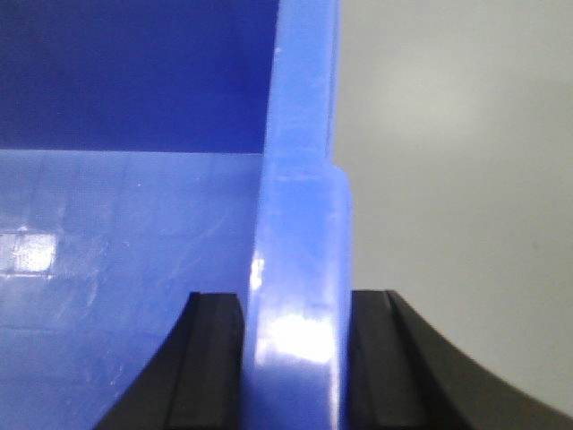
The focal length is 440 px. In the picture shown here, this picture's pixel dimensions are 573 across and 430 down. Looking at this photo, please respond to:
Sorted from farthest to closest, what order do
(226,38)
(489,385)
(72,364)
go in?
(72,364), (226,38), (489,385)

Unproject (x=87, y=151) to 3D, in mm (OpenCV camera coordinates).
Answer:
(-131, -32, 293)

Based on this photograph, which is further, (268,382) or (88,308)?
(88,308)

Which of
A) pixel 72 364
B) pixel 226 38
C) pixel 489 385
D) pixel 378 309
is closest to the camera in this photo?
pixel 489 385

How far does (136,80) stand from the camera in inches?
8.87

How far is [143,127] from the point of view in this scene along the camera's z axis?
0.264 meters

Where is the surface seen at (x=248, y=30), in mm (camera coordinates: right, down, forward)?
(-16, -73, 191)

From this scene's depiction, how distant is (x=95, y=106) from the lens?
0.246 m

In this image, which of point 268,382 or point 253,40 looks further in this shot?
point 253,40

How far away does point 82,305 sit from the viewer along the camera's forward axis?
0.258 meters

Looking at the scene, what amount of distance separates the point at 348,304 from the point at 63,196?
24.3 centimetres

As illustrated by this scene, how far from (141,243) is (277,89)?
18.0 cm

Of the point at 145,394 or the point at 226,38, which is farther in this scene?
the point at 226,38

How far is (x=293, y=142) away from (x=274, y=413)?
0.060 metres

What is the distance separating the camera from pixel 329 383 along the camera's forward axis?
86 millimetres

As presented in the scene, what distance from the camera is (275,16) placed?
183mm

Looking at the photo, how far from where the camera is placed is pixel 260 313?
0.298ft

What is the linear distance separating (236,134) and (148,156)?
0.065 m

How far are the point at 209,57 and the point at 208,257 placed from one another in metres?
0.114

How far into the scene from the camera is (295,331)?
0.090 meters

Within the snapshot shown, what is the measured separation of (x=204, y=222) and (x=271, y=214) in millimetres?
173

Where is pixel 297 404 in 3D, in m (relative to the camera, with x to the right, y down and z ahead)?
(0.002, 0.039, 0.085)

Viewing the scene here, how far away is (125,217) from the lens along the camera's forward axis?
274 mm
